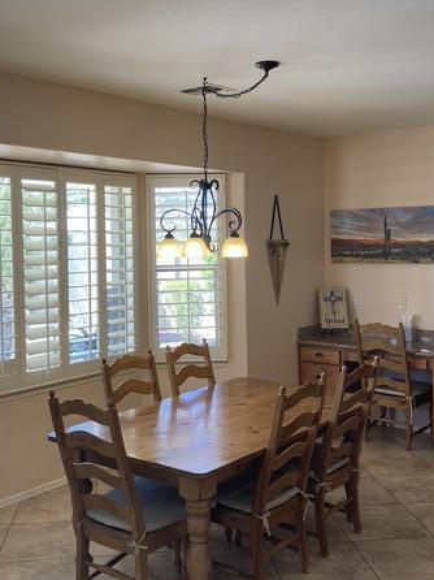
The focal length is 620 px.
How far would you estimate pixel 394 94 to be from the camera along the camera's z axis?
4.00 m

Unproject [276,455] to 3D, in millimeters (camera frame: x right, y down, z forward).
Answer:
(264, 740, 2830)

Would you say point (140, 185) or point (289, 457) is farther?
point (140, 185)

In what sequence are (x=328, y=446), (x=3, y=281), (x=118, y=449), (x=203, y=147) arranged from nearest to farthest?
(x=118, y=449) → (x=328, y=446) → (x=3, y=281) → (x=203, y=147)

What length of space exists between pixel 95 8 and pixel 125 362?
2.01m

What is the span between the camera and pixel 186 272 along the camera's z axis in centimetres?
490

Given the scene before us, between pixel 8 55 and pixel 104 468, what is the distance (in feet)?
6.75

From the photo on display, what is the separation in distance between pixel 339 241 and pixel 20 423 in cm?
328

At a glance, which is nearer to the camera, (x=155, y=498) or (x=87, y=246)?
(x=155, y=498)

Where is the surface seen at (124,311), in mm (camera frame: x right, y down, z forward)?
(-700, 160, 4665)

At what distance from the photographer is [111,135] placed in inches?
157

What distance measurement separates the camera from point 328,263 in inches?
232

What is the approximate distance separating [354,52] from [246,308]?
7.76 ft

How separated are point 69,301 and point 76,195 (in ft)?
2.41

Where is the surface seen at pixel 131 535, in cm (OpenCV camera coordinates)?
(-36, 104, 269)

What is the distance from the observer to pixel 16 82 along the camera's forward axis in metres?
3.42

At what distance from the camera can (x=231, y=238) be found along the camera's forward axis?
11.1 feet

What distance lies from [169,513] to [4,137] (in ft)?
7.08

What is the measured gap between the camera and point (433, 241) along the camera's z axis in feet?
17.2

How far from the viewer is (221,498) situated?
3.00 m

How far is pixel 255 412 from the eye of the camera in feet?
11.3

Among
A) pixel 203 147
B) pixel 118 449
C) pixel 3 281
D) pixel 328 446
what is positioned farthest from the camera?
pixel 203 147
